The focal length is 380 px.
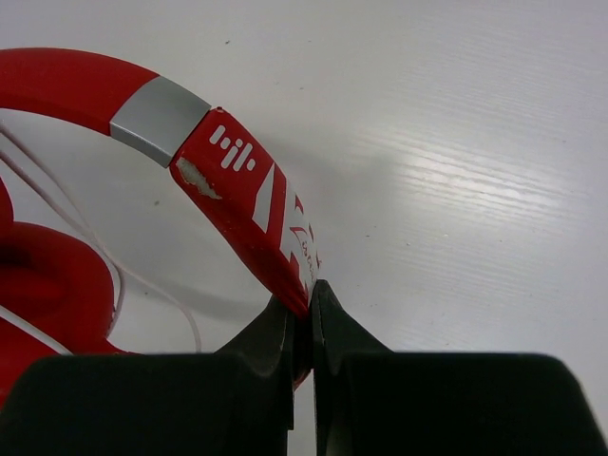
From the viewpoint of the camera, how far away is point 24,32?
316mm

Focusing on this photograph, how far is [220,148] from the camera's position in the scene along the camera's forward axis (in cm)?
9.0

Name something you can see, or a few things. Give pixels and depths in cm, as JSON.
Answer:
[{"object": "red headband", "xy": [252, 203], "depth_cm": 9.4}]

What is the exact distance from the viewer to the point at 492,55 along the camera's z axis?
257 mm

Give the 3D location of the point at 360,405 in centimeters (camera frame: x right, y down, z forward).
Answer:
(0.4, 1.5, 3.2)

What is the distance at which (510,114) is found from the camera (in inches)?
10.24

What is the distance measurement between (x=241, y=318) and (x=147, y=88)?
0.256 metres

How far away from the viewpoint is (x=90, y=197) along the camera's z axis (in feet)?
1.077

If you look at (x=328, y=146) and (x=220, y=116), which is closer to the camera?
(x=220, y=116)

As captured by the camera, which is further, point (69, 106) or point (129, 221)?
point (129, 221)

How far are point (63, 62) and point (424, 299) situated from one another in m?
0.267

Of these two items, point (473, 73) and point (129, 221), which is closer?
point (473, 73)

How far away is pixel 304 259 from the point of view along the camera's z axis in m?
0.111

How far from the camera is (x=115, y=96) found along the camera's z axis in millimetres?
84

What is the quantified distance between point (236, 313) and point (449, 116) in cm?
23.0

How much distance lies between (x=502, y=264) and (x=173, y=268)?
26.6 cm

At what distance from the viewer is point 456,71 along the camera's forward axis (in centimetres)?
26.2

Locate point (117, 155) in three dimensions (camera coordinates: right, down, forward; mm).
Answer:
(-166, -66, 318)
